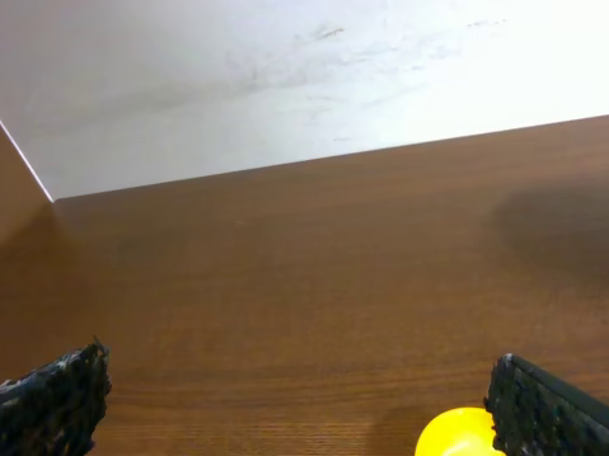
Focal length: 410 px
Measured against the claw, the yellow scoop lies right.
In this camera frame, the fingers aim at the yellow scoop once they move down.
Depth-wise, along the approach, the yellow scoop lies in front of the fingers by 74 millimeters.
